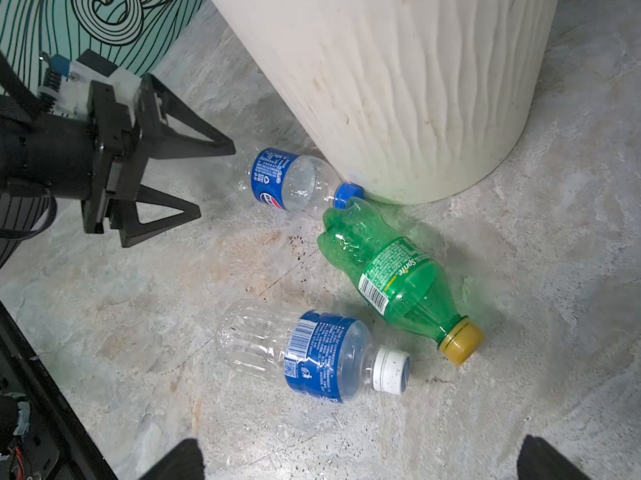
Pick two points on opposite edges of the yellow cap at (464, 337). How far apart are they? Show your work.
Real size ≈ 2.9 cm
Edges: (446, 357), (476, 326)
Apparent size = √((476 - 446)² + (357 - 326)²) = 43 px
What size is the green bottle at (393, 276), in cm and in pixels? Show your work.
Real size ≈ 15.9 cm
Edges: (324, 214), (475, 349)
Apparent size = √((475 - 324)² + (349 - 214)²) = 203 px
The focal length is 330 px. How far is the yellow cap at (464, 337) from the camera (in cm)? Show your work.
Depth = focal length · real size / apparent size = 330 · 2.9 / 43 = 22.3 cm
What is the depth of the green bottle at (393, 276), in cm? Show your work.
Depth = focal length · real size / apparent size = 330 · 15.9 / 203 = 25.8 cm
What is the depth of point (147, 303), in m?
0.405
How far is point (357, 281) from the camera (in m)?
0.273
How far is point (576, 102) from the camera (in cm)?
31.6
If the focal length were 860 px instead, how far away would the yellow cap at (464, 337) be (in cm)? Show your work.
Depth = focal length · real size / apparent size = 860 · 2.9 / 43 = 58.0 cm
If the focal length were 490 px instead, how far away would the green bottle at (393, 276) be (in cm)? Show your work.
Depth = focal length · real size / apparent size = 490 · 15.9 / 203 = 38.4 cm
